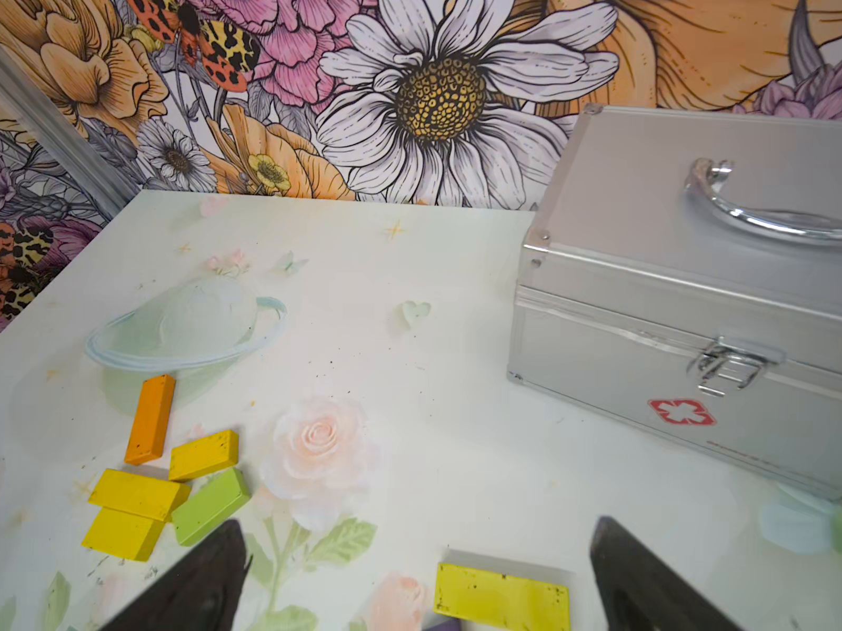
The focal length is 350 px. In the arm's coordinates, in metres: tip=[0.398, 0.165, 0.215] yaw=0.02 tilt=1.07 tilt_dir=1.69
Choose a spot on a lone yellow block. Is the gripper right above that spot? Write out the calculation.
Lone yellow block: at (503, 595)
Where the gripper would land: (465, 565)
Gap right in the picture ≈ 0.025 m
Gap up in the picture ≈ -0.016 m
Picture right, in the arm's axes = (cos(yaw), sin(yaw)) = (cos(0.02), sin(0.02)) = (1.000, 0.020)
Picture up, in the arm's axes = (-sin(yaw), cos(yaw)) = (-0.020, 1.000)
Move = gap right * picture right + gap up * picture up = 0.025 * (1.000, 0.020) + (-0.016) * (-0.020, 1.000) = (0.025, -0.015) m
Target = tip + move = (0.398, 0.165) + (0.025, -0.015) = (0.423, 0.150) m
Distance to move = sqrt(0.025^2 + (-0.015)^2) = 0.029 m
Lined up (within 0.02 m)? 0.029 >= 0.02, so no
